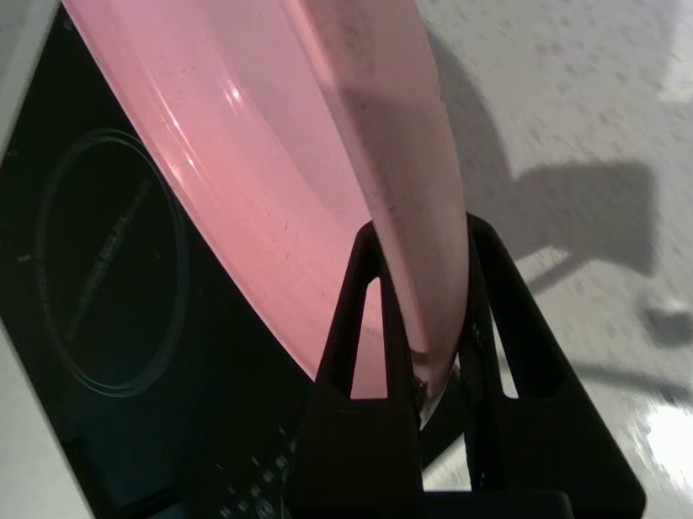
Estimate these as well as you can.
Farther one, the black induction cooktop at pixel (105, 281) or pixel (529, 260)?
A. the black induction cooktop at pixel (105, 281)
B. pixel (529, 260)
A. the black induction cooktop at pixel (105, 281)
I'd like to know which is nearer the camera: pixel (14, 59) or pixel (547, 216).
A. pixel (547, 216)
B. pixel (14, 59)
A. pixel (547, 216)
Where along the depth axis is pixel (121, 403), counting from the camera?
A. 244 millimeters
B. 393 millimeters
B. 393 millimeters
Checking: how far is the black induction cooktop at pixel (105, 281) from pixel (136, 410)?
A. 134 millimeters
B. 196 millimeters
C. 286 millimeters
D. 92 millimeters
D. 92 millimeters
